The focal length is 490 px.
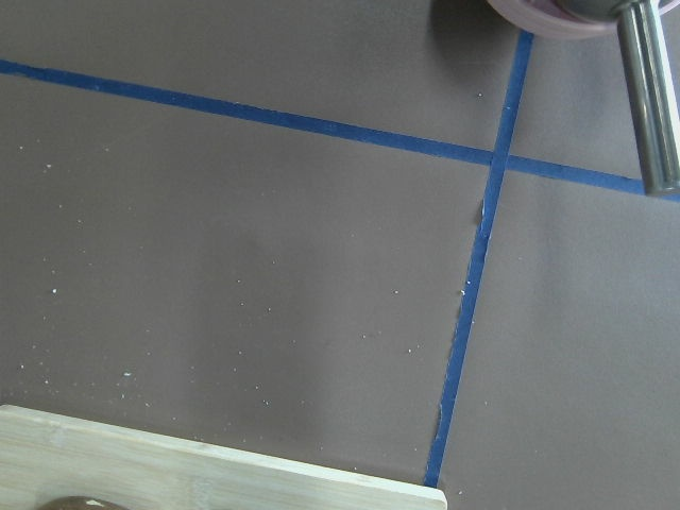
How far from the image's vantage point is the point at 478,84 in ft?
1.112

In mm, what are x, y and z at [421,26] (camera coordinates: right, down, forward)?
(55, -157, 339)

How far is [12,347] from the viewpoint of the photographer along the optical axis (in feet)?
1.187

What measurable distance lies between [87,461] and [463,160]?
33.9cm

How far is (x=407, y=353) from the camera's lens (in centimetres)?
35.1

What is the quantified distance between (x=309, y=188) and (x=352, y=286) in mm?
76

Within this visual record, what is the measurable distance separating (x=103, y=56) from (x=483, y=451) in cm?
39.1

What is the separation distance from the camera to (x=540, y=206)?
13.47 inches

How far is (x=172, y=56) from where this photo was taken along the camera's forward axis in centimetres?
34.6

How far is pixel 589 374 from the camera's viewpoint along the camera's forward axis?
0.347 meters

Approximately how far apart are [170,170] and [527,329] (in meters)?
0.277

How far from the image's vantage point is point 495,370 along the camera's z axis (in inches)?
13.74

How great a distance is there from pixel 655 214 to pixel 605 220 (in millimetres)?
35

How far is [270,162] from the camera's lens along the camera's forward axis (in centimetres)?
34.7

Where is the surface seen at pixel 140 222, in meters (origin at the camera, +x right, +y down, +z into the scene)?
(-0.144, -0.022, 0.353)

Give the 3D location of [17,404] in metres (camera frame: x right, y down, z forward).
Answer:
(-0.240, 0.112, 0.363)

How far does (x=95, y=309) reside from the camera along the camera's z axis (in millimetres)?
358

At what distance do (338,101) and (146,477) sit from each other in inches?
11.70
